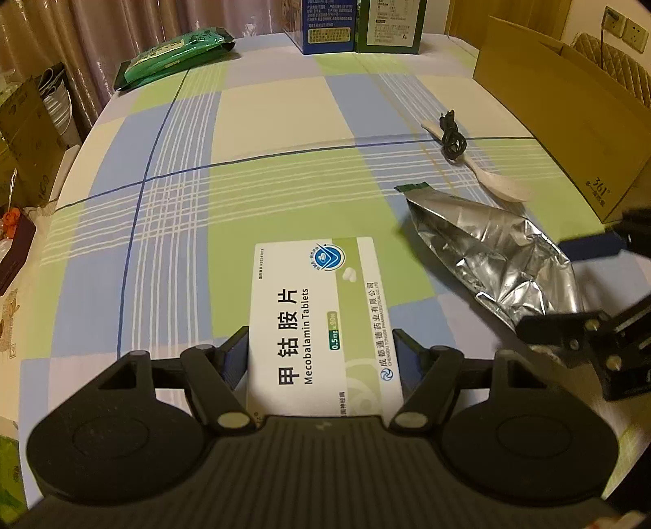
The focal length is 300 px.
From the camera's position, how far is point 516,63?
30.1 centimetres

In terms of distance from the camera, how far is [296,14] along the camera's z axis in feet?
1.30

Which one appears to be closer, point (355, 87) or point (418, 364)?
point (418, 364)

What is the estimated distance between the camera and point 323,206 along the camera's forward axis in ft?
0.79

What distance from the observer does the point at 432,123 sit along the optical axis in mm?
315

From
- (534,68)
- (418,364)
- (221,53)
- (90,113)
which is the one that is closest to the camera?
(418,364)

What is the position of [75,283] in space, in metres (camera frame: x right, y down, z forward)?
(-0.211, 0.019, 0.195)

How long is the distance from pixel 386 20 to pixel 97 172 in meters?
0.50

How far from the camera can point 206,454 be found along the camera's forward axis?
49 millimetres

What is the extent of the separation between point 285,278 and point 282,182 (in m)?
0.13

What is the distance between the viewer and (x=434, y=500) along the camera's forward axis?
3.7cm

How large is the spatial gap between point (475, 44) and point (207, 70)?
69.8cm

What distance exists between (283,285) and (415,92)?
357 mm

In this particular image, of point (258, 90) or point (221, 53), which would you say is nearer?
point (258, 90)

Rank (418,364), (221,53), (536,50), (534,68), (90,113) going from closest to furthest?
(418,364)
(536,50)
(534,68)
(221,53)
(90,113)

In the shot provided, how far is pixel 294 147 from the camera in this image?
0.931ft

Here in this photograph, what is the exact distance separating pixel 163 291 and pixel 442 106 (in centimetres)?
38.6

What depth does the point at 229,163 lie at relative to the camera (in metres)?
0.27

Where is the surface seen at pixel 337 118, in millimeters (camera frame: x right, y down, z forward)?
(16, -160, 314)

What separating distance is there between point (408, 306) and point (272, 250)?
0.10 meters

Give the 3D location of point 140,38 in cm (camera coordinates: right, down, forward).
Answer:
(-80.9, -98.8, 88.5)

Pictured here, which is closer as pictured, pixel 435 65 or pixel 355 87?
pixel 355 87

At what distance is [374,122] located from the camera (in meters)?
0.31
